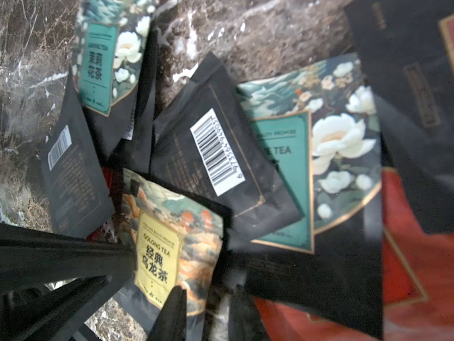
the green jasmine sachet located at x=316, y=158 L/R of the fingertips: right
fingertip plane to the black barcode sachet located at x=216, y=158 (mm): 29
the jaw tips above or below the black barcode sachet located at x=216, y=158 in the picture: below
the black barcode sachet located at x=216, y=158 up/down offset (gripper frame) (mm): up: 47
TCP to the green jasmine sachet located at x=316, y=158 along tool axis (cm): 1.4
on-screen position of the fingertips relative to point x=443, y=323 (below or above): above
